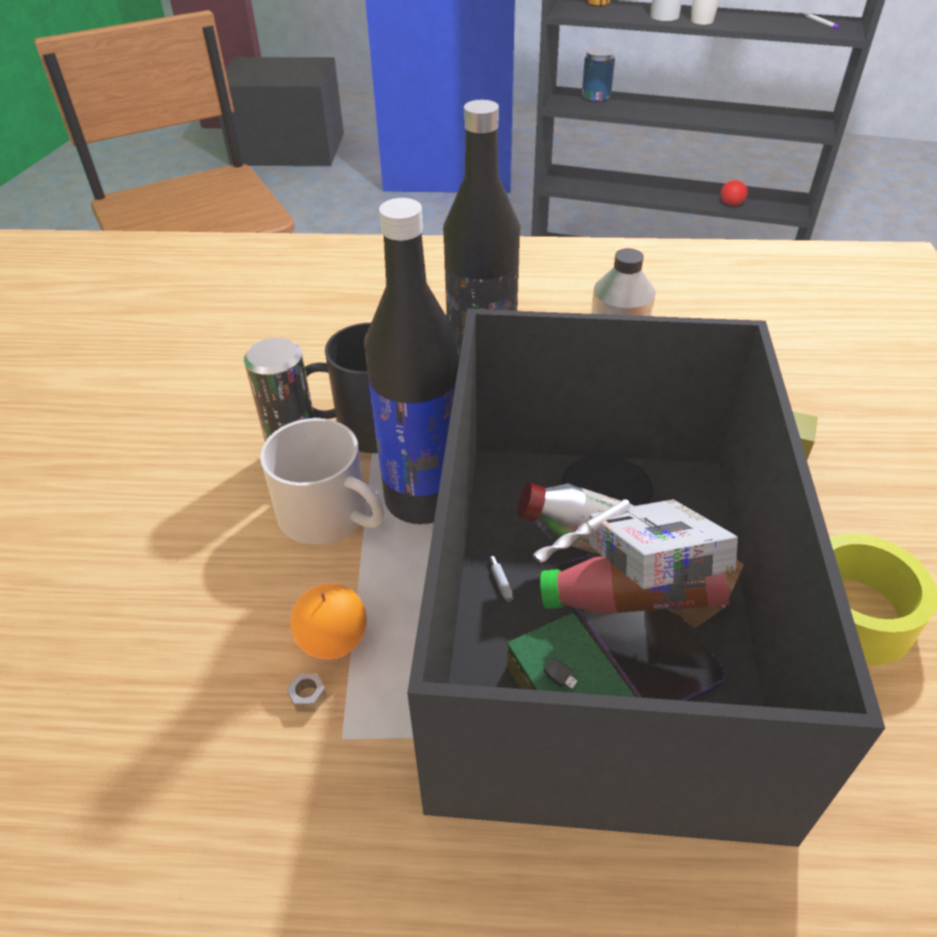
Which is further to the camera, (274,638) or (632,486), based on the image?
(632,486)

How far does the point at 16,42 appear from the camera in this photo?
3169 millimetres

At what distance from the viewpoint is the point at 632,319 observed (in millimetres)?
706

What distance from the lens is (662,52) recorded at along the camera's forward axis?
3.460 meters

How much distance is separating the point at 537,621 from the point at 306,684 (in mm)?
196

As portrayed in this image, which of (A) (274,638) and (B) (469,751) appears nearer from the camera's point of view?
(B) (469,751)

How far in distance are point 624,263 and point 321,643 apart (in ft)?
1.598

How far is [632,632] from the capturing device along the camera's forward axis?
0.667m

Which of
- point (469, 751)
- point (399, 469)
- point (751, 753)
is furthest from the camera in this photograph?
point (399, 469)

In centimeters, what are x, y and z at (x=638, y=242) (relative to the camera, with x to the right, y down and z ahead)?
(23.7, -31.5, 113.0)

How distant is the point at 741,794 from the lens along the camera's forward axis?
0.507 metres

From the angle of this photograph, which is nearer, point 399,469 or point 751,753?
point 751,753

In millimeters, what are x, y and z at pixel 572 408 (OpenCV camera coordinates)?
(101, -58, 783)

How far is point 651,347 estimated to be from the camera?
72.5 centimetres

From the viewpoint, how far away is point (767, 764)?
0.477m

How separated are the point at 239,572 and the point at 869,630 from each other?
0.527m

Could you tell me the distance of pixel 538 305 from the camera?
1.023 meters

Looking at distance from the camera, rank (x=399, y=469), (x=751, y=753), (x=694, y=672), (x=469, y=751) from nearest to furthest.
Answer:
1. (x=751, y=753)
2. (x=469, y=751)
3. (x=694, y=672)
4. (x=399, y=469)

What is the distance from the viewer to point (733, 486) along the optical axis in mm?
755

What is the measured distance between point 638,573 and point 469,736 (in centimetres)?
16.2

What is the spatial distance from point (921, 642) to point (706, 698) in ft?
0.642

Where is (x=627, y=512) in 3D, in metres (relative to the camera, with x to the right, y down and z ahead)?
(0.121, 0.033, 0.619)

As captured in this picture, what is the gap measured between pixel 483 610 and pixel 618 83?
3490 mm
